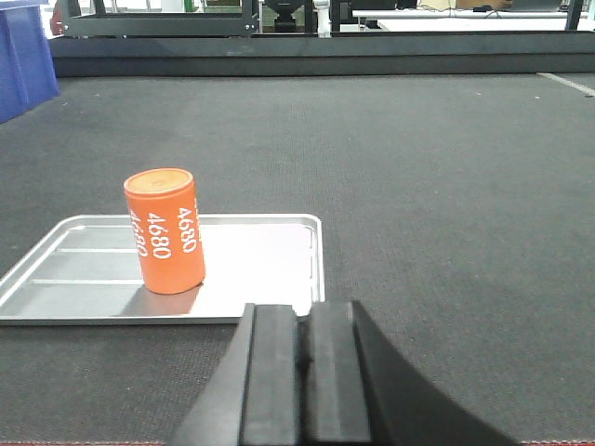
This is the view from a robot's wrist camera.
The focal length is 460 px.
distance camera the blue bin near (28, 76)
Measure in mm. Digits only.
762

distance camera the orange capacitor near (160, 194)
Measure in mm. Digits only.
304

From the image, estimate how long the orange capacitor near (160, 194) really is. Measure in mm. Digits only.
89

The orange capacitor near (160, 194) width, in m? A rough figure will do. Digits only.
0.04

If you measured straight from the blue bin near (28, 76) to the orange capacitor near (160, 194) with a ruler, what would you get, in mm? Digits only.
613

